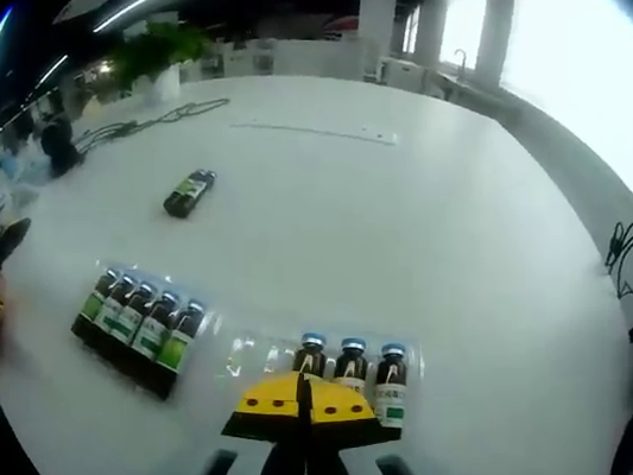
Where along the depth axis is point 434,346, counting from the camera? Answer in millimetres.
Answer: 153
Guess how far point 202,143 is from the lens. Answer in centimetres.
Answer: 36.8
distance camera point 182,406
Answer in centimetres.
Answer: 11.5
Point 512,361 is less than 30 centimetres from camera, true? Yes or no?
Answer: yes
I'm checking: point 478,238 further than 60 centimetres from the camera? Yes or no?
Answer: no
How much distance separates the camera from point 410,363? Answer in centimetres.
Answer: 14.4
